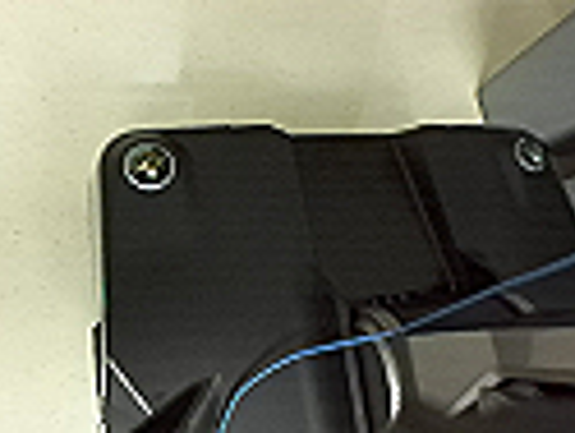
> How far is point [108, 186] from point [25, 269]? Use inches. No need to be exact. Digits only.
13
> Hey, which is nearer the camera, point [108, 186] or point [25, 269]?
point [108, 186]
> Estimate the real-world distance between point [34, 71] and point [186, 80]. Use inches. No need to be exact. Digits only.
11
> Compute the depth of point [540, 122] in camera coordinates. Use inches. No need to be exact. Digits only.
36
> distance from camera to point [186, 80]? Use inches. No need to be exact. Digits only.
33
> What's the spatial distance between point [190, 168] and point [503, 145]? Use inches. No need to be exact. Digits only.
18
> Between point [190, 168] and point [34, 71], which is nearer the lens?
point [190, 168]
